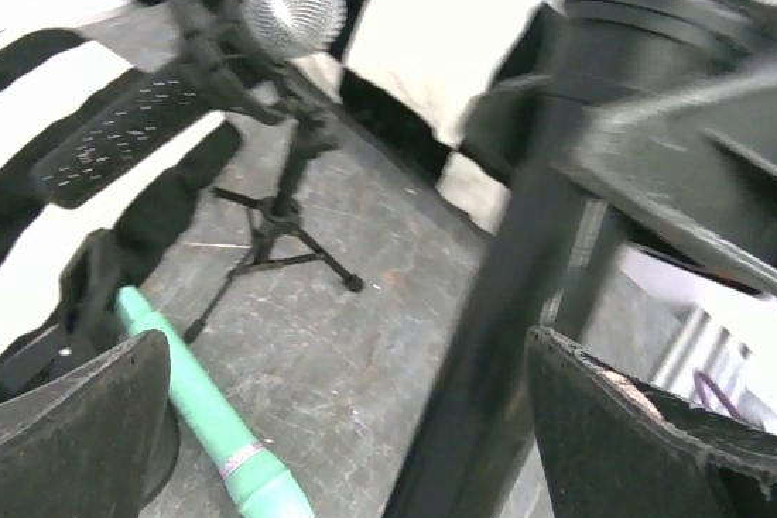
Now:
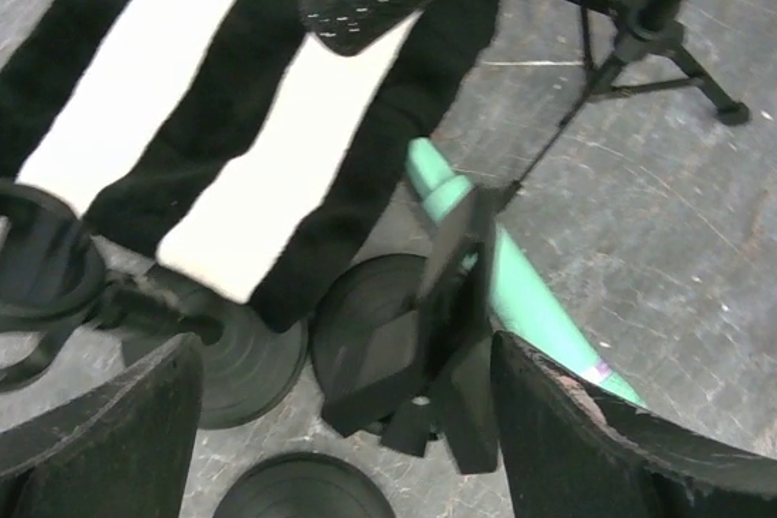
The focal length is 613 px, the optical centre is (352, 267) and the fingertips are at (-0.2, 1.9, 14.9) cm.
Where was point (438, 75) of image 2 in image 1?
[143, 242]
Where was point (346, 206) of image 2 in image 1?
[61, 328]
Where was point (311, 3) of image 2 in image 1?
[42, 174]
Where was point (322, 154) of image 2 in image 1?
[46, 291]
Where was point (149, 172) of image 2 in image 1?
out of view
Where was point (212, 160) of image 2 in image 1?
out of view
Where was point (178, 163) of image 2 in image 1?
out of view
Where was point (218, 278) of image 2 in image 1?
out of view
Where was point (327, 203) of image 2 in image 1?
[45, 326]
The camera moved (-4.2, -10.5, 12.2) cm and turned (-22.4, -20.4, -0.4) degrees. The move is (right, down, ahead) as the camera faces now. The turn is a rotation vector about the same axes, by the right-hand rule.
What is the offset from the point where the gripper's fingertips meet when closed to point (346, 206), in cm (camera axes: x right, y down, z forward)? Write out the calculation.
Match in image 1: (61, 328)
Lens distortion: small
With the camera's turn undone = (61, 328) rotated by (22.4, 20.4, 0.4) degrees = (295, 85)
Disparity in y = 85 - 206 = -121 px
Pixels from centre = 85 - 267 = -182 px
Depth = (focal length × move down - pixels from centre × move ahead) / disparity = (613 × (-10.5) - (-182) × 12.2) / (-121) = (-6436.5 - (-2220.4)) / (-121) = -4216.1 / (-121) = 34.8 cm
Right of the camera = (x - centre x) × depth / focal length = (346 - 352) × 34.8 / 613 = -0.3 cm
Down from the camera = (y - centre y) × depth / focal length = (206 - 267) × 34.8 / 613 = -3.5 cm
Offset = (right, down, depth) - fingertips = (-0.3, -3.5, 34.8) - (-0.2, 1.9, 14.9) = (-0.1, -5.4, 19.9) cm
Is that point where the fingertips would close? no
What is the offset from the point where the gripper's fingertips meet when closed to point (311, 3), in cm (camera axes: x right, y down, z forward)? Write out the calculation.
Match in image 1: (42, 174)
Lens distortion: small
With the camera's turn undone = (42, 174) rotated by (22.4, 20.4, 0.4) degrees = (263, -78)
Disparity in y = -78 - 3 = -81 px
Pixels from centre = -78 - 267 = -345 px
Depth = (focal length × move down - pixels from centre × move ahead) / disparity = (613 × (-10.5) - (-345) × 12.2) / (-81) = (-6436.5 - (-4209)) / (-81) = -2227.5 / (-81) = 27.5 cm
Right of the camera = (x - centre x) × depth / focal length = (311 - 352) × 27.5 / 613 = -1.8 cm
Down from the camera = (y - centre y) × depth / focal length = (3 - 267) × 27.5 / 613 = -11.8 cm
Offset = (right, down, depth) - fingertips = (-1.8, -11.8, 27.5) - (-0.2, 1.9, 14.9) = (-1.6, -13.7, 12.6) cm
Is that point where the fingertips would close? no
